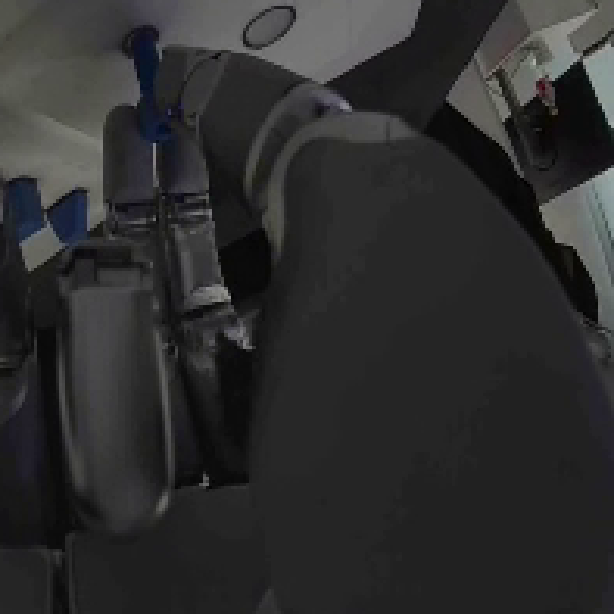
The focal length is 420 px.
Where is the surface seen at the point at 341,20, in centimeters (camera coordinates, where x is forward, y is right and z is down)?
(16.4, 1.6, -9.9)

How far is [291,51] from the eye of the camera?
0.168 meters

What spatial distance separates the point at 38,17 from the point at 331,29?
12.3cm

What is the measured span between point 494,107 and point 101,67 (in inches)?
66.37

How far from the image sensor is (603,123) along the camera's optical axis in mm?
1337

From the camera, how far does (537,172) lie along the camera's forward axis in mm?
1652

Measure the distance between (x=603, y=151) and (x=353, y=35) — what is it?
1699mm

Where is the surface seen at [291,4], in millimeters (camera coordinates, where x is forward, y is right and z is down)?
(134, -5, -86)

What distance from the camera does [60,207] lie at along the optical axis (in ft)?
0.574

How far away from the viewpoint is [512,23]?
4.084 feet

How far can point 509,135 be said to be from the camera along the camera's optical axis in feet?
5.292

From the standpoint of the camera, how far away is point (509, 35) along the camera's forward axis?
128.7cm

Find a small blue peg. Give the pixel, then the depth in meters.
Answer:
(138, 63), 0.107 meters

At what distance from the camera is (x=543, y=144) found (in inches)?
61.49
